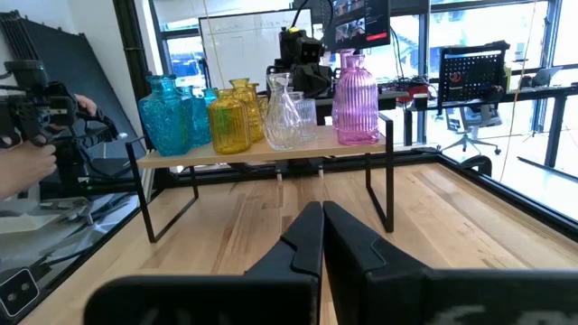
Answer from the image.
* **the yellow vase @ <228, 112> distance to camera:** 44.8cm.
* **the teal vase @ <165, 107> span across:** 7.9cm.
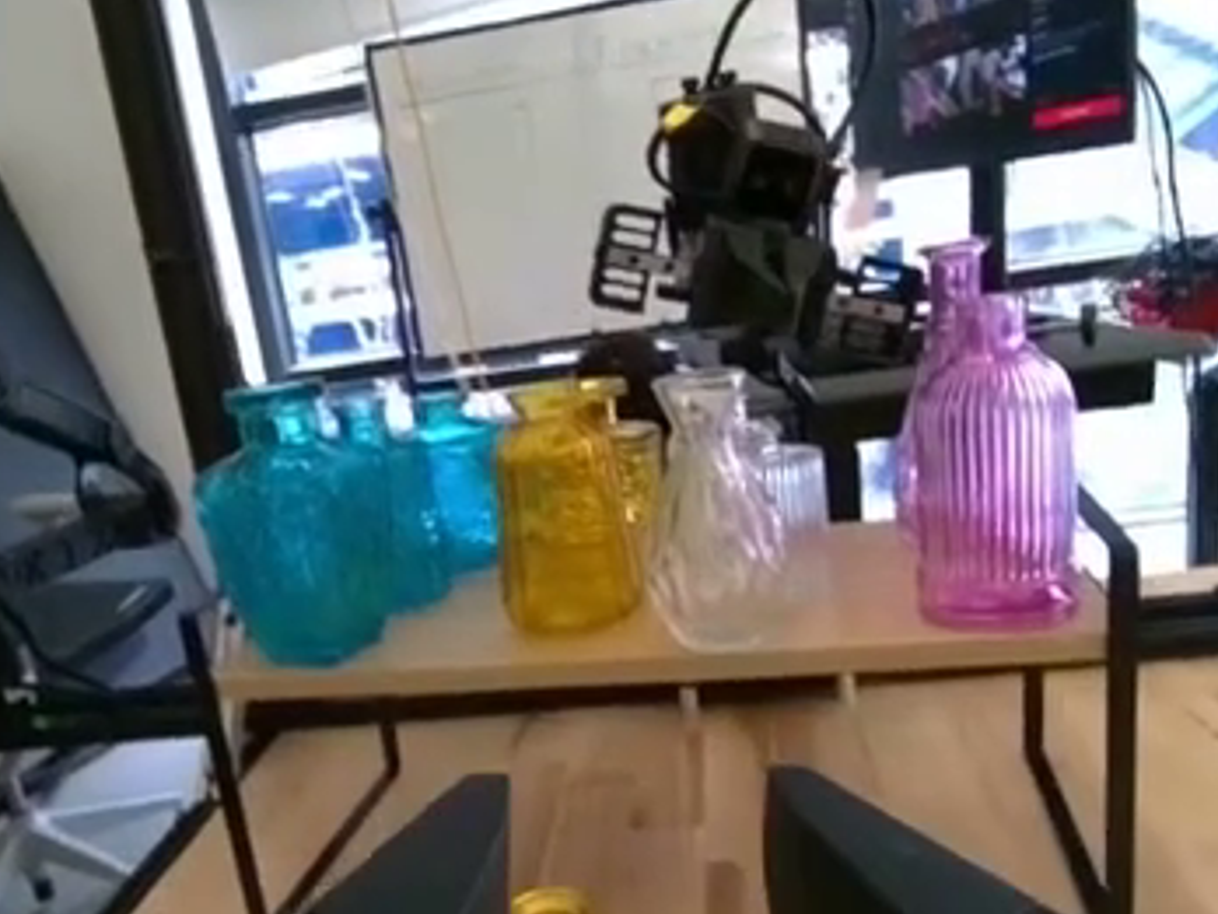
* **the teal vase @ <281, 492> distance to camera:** 50.6cm.
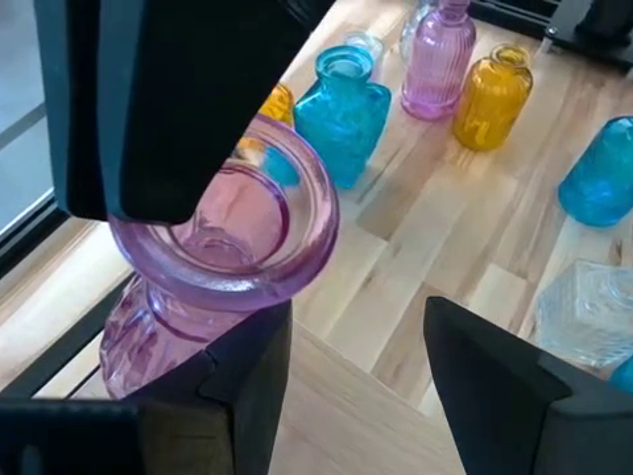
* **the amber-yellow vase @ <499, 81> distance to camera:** 40.3cm.
